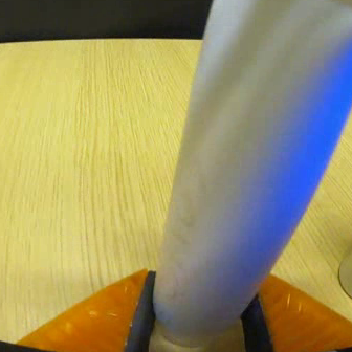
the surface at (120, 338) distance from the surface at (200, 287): 1.3 inches
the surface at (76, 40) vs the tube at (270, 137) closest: the tube at (270, 137)
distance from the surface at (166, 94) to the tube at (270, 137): 9.8 inches
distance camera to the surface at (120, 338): 3.7 inches
